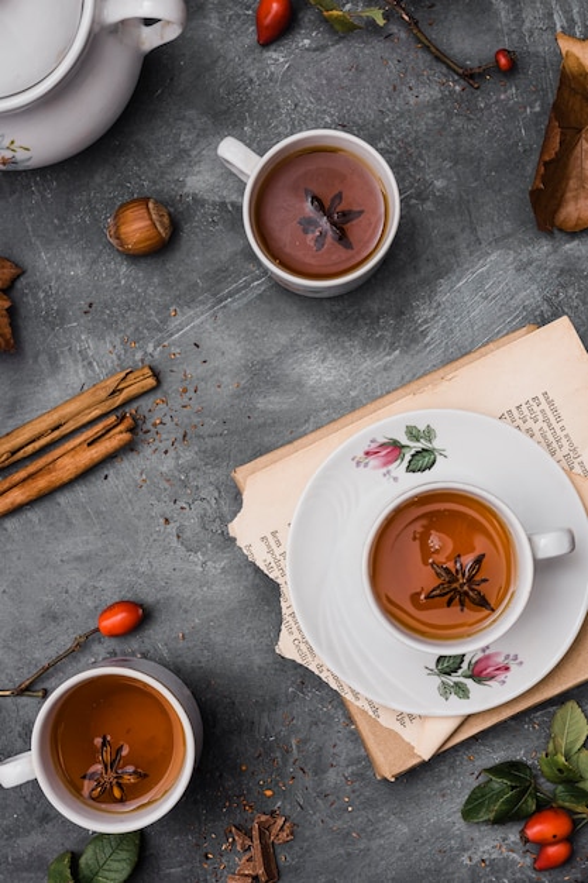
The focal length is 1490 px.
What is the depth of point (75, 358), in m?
0.687
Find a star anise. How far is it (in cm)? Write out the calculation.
Pixel: (460, 583)
Opposite edges: (429, 563), (491, 604)
Apparent size = sqrt((491 - 429)^2 + (604 - 563)^2) = 74 px
Actual size ≈ 3.1 cm
Distance = focal length * actual size / apparent size = 1490 * 3.1 / 74 = 62.4 cm
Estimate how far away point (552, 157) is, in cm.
65.2
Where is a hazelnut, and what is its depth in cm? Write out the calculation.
Pixel: (140, 226)
Opposite edges: (106, 234), (171, 219)
Apparent size = sqrt((171 - 106)^2 + (234 - 219)^2) = 67 px
Actual size ≈ 3.0 cm
Distance = focal length * actual size / apparent size = 1490 * 3.0 / 67 = 66.7 cm
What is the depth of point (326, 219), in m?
0.653
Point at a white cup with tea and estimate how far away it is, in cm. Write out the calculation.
Pixel: (453, 567)
Opposite edges: (365, 590), (571, 536)
Apparent size = sqrt((571 - 365)^2 + (590 - 536)^2) = 213 px
Actual size ≈ 8.9 cm
Distance = focal length * actual size / apparent size = 1490 * 8.9 / 213 = 62.3 cm
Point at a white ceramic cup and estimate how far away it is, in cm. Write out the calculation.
Pixel: (518, 587)
Opposite edges: (380, 618), (571, 531)
Apparent size = sqrt((571 - 380)^2 + (618 - 531)^2) = 210 px
Actual size ≈ 8.5 cm
Distance = focal length * actual size / apparent size = 1490 * 8.5 / 210 = 60.3 cm
